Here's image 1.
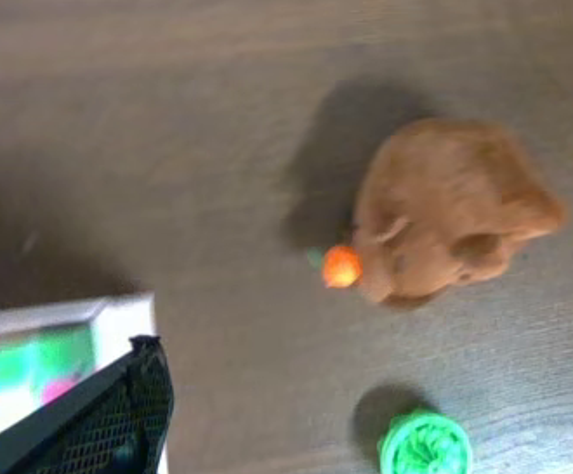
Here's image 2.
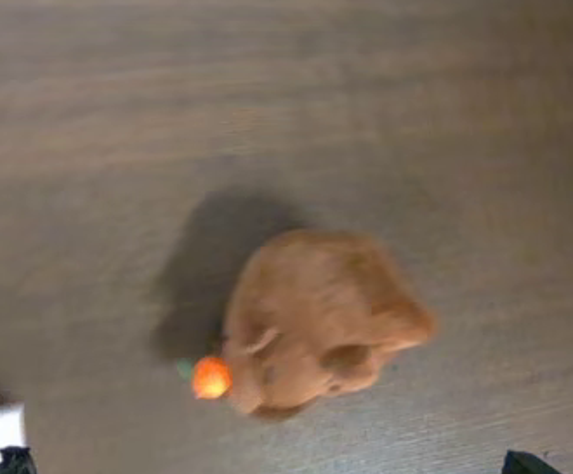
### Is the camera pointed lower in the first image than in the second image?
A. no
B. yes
B.

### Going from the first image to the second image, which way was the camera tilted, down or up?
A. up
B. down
A.

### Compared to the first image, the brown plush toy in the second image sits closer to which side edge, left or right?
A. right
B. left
B.

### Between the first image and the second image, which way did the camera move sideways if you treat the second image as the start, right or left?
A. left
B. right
A.

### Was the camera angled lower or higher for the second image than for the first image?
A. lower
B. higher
B.

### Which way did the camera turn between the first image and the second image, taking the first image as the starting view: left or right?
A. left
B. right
B.

